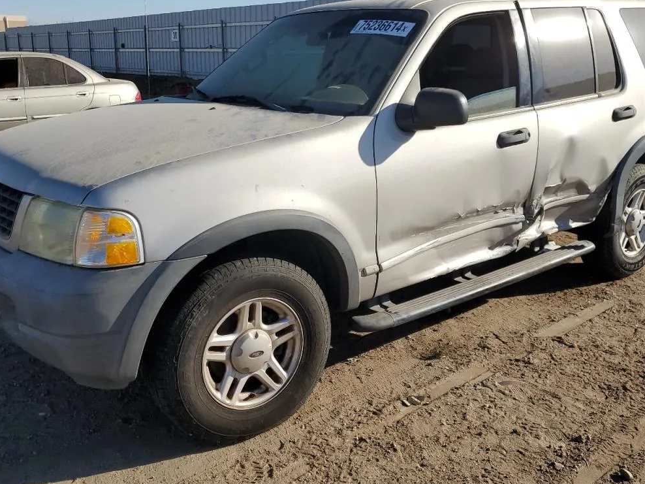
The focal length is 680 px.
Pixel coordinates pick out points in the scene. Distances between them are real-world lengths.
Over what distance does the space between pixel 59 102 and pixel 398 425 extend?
8.47 meters

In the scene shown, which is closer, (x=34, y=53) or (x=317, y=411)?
(x=317, y=411)

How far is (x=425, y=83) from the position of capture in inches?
145

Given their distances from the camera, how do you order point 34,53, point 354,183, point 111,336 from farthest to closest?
point 34,53
point 354,183
point 111,336

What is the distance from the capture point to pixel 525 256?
16.9 feet

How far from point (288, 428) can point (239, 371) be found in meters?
0.44

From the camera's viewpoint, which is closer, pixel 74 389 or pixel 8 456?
pixel 8 456

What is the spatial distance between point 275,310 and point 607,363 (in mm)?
2058

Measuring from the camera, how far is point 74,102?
1010 centimetres

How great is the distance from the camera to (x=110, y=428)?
10.8 feet

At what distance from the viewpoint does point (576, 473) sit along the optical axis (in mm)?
2914

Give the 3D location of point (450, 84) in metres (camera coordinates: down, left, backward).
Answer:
(-0.92, -0.75, -3.94)

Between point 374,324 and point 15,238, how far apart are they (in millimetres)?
1705

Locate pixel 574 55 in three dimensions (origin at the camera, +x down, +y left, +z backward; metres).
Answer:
(-1.23, -1.66, -4.43)

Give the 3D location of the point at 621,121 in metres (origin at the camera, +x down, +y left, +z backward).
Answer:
(-0.84, -2.06, -4.66)

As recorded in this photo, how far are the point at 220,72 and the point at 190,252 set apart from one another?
2062mm

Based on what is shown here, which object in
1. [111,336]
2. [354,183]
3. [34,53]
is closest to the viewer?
[111,336]

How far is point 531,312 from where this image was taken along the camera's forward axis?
4.68m

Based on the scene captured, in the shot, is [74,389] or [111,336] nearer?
[111,336]

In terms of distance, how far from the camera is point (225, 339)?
9.81ft

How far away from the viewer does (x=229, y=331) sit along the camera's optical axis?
3.07 meters

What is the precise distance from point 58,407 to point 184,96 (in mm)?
2047

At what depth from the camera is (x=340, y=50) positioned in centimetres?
381
